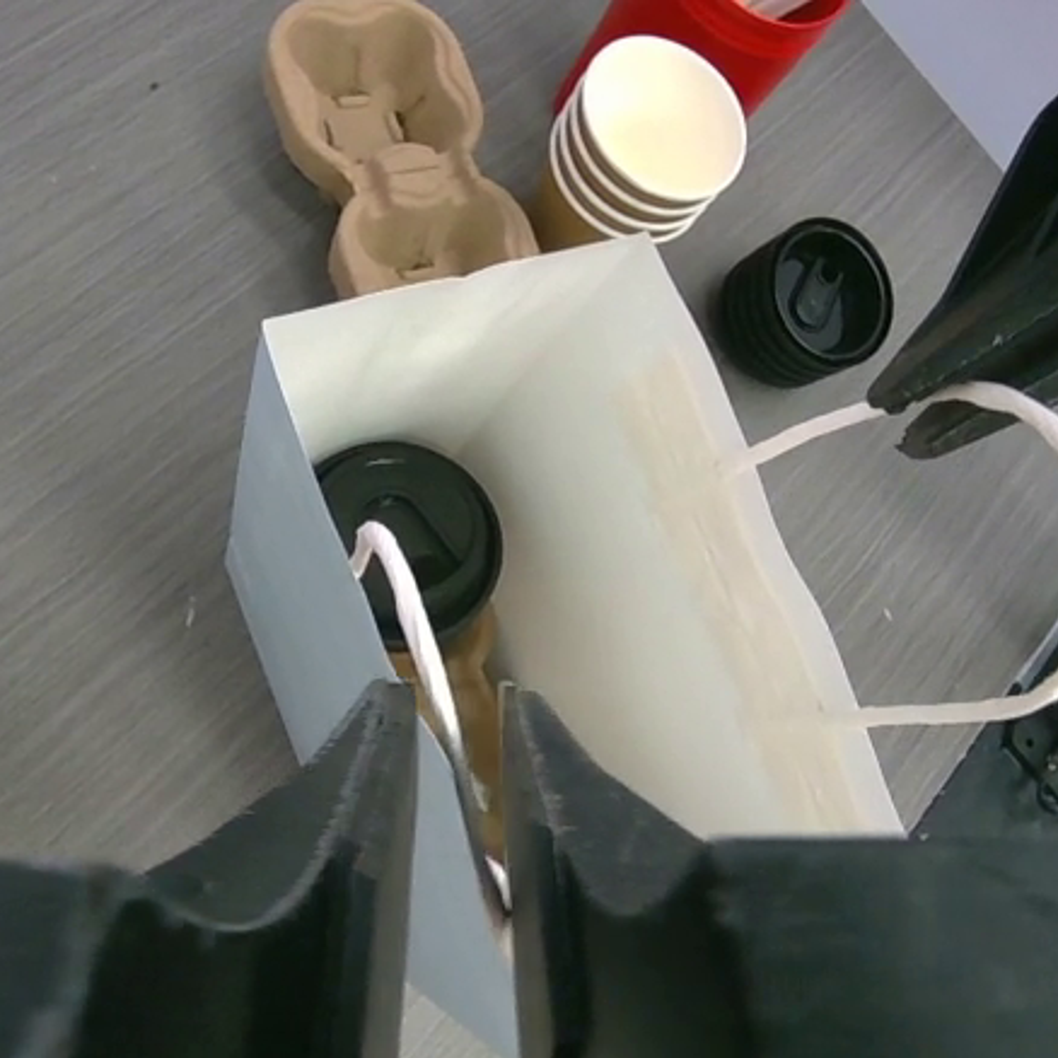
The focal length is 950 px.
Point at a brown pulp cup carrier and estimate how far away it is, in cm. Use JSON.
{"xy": [368, 83], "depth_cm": 52.8}
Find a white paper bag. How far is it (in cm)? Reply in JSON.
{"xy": [658, 614], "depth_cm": 32.5}
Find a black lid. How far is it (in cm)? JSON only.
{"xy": [411, 489], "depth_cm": 38.0}
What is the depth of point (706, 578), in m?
0.29
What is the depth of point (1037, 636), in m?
0.63
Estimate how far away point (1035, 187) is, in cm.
20.3
